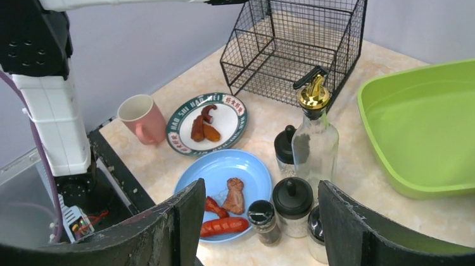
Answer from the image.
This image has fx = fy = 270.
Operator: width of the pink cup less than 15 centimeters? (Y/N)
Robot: Y.
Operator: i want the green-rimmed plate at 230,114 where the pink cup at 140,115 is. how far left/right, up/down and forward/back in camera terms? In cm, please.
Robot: 20.3 to the left, then 0.9 down, then 4.1 back
